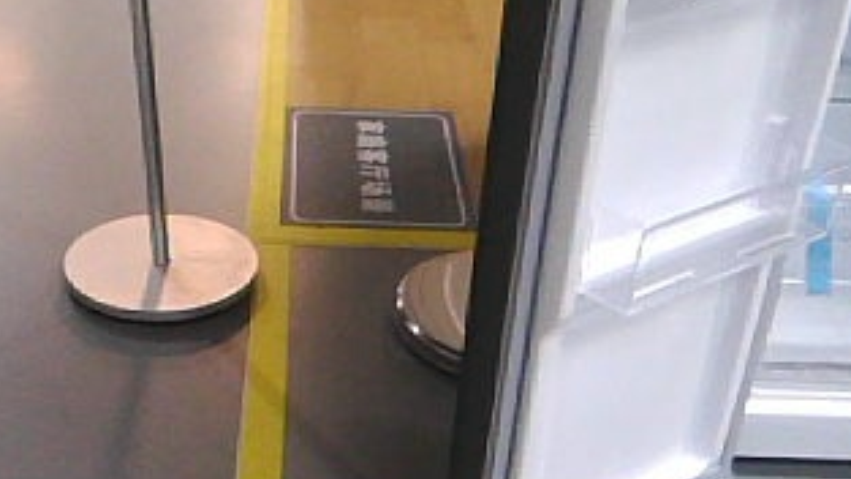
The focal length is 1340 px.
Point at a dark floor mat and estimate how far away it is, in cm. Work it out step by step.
Position in the image: (376, 170)
Edge pixels: (288, 166), (464, 173)
Size in pixels = √((464 - 288)² + (173 - 166)²) = 176 px
Actual size ≈ 29.3 cm
Distance = focal length · actual size / size in pixels = 1340 · 29.3 / 176 = 223.1 cm
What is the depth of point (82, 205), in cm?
207.6
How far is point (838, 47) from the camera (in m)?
1.18
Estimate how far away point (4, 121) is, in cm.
232.0
